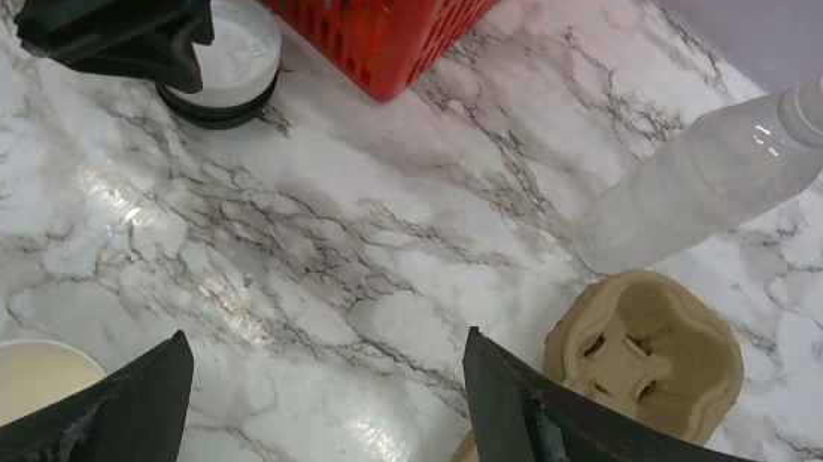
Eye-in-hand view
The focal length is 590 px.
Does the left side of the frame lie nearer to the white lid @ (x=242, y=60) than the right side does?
yes
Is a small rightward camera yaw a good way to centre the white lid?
no
